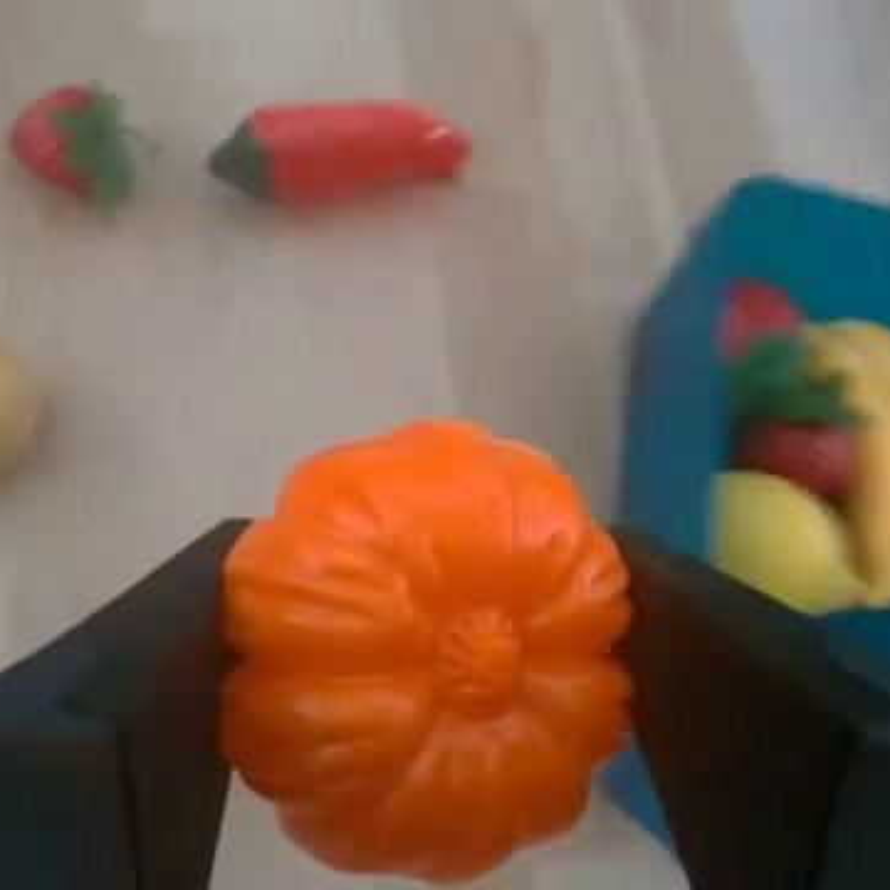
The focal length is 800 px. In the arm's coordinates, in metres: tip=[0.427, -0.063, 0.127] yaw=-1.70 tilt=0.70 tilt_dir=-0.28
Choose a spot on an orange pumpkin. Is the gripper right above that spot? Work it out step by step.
Orange pumpkin: at (428, 690)
Spot straight below the gripper: (426, 574)
Gap right in the picture ≈ -0.005 m
Gap up in the picture ≈ -0.016 m
Picture right, in the arm's axes = (cos(yaw), sin(yaw)) = (cos(-1.70), sin(-1.70)) = (-0.129, -0.992)
Picture up, in the arm's axes = (-sin(yaw), cos(yaw)) = (0.992, -0.129)
Move = gap right · picture right + gap up · picture up = -0.005 · (-0.129, -0.992) + (-0.016) · (0.992, -0.129) = (-0.015, 0.007) m
New position = tip + move = (0.427, -0.063) + (-0.015, 0.007) = (0.412, -0.056) m
Distance to move = √((-0.015)² + 0.007²) = 0.017 m
Lined up (within 0.02 m)? 0.017 < 0.02, so yes
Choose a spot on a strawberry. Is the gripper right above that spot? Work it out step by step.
Strawberry: at (70, 134)
Spot straight below the gripper: (426, 574)
Gap right in the picture ≈ -0.084 m
Gap up in the picture ≈ 0.147 m
Picture right, in the arm's axes = (cos(yaw), sin(yaw)) = (cos(-1.70), sin(-1.70)) = (-0.129, -0.992)
Picture up, in the arm's axes = (-sin(yaw), cos(yaw)) = (0.992, -0.129)
Move = gap right · picture right + gap up · picture up = -0.084 · (-0.129, -0.992) + 0.147 · (0.992, -0.129) = (0.157, 0.064) m
New position = tip + move = (0.427, -0.063) + (0.157, 0.064) = (0.584, 0.001) m
Distance to move = √(0.157² + 0.064²) = 0.170 m
Lined up (within 0.02 m)? 0.170 ≥ 0.02, so no
